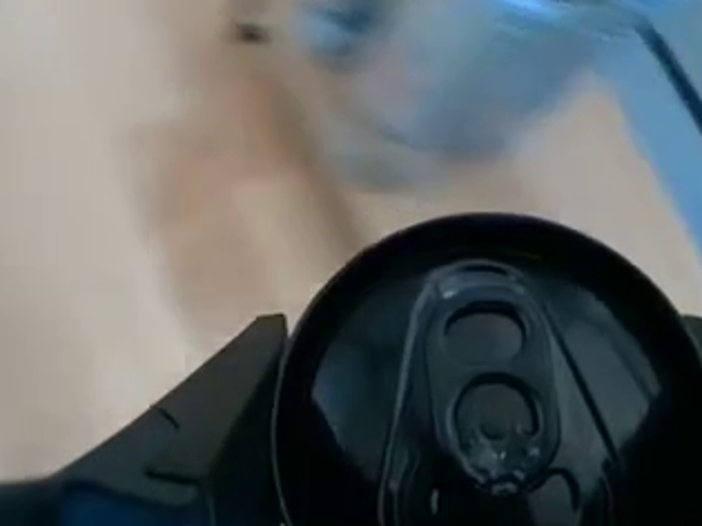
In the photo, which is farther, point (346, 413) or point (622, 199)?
point (622, 199)

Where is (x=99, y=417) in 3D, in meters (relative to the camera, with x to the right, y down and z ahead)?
(-0.111, 0.069, 0.336)

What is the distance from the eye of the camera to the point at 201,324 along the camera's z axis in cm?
36.3

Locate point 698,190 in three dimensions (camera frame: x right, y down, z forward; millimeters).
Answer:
(873, -181, 1739)

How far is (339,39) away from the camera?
0.386m

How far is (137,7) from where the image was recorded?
412mm

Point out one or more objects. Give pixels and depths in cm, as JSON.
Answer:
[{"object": "can", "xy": [482, 422], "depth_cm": 8.5}]

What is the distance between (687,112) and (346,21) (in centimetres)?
171.2

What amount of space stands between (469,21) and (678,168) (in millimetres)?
1646

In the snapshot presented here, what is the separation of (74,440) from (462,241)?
28.2 cm

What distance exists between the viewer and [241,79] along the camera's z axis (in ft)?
1.370

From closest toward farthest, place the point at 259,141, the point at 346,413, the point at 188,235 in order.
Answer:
the point at 346,413 → the point at 188,235 → the point at 259,141

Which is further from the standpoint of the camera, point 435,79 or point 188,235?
point 188,235

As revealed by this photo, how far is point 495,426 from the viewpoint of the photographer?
3.35 inches

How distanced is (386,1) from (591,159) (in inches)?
6.38

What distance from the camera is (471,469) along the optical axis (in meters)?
0.084

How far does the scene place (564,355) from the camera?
0.088 meters

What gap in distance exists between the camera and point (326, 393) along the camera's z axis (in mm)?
90
